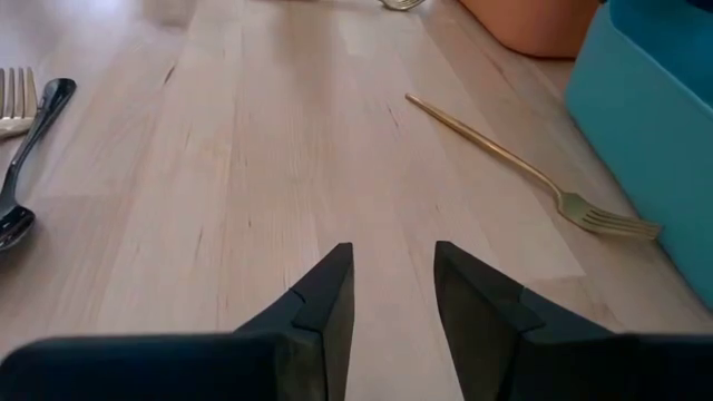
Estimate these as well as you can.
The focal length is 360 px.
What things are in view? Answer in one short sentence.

Two forks, a dark spoon, part of another shiny metal item, a teal bin and an orange container are on a wooden table, with black gripper fingers in front.

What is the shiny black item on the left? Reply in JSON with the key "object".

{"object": "spoon"}

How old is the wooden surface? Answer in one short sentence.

I can't tell its age from the photo.

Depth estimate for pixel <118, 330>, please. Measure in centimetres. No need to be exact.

15

